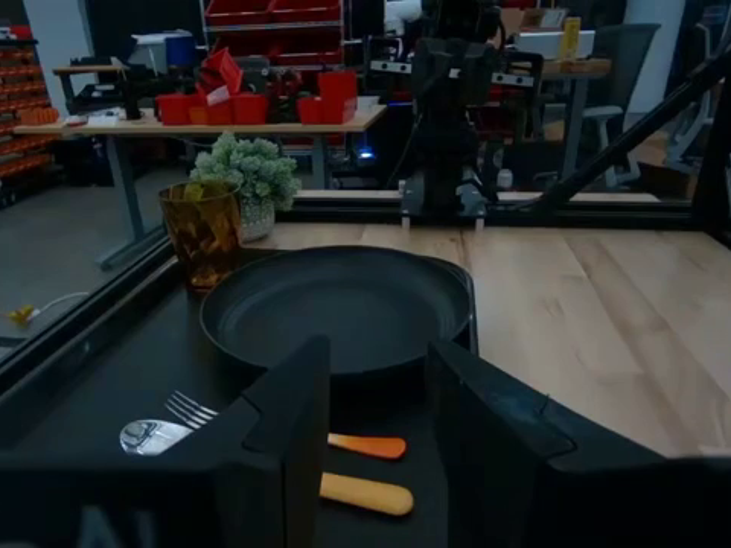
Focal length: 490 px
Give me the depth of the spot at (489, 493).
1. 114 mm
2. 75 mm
2
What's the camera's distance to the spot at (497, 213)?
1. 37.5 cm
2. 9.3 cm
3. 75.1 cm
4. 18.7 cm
3
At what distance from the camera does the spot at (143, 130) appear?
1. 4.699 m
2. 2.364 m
2
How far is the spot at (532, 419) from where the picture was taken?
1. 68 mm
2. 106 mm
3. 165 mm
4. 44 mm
1
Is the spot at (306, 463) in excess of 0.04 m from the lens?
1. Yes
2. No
1
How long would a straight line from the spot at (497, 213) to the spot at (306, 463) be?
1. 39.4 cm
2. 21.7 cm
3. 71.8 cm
3
